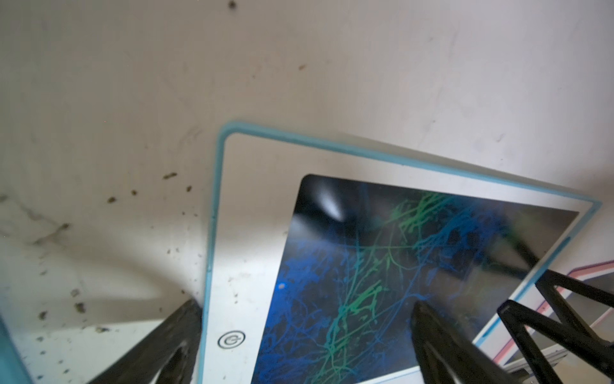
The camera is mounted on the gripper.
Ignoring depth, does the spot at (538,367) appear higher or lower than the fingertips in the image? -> In the image, the spot at (538,367) appears lower than the fingertips.
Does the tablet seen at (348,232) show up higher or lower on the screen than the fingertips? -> The tablet seen at (348,232) is higher in the photo.
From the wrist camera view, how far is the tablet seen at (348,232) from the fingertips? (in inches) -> Around 1.5in to the tablet seen at (348,232).
